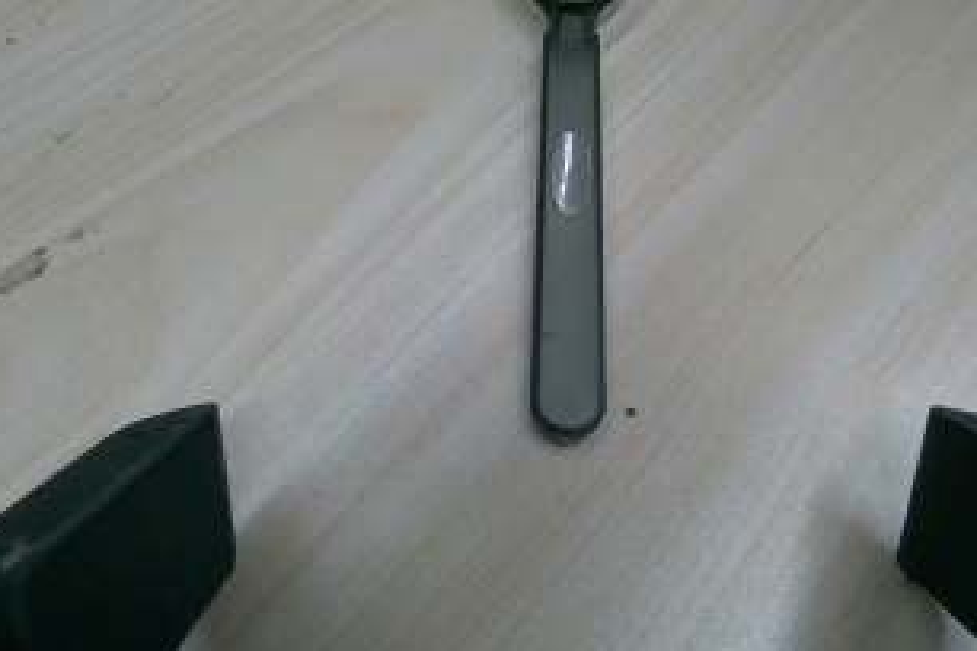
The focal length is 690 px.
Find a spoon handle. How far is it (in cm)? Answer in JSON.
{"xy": [569, 240], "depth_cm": 11.8}
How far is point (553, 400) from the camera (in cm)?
10.5
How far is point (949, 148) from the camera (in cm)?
13.3
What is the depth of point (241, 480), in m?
0.104
